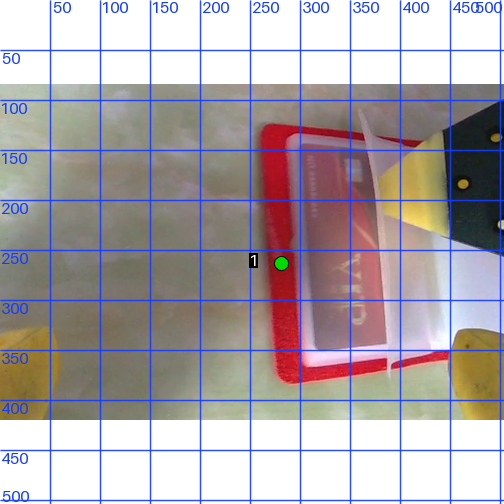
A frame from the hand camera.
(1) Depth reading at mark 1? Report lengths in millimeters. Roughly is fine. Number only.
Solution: 163
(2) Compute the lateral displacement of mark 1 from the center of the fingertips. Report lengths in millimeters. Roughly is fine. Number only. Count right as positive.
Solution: +11
